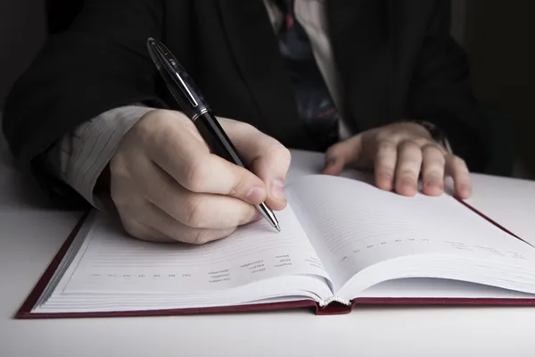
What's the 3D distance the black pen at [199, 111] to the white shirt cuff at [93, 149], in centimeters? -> 8.7 cm
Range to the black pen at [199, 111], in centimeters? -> 53.2 cm
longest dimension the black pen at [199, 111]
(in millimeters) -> 131 mm
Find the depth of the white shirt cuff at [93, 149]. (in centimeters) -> 58.0 cm
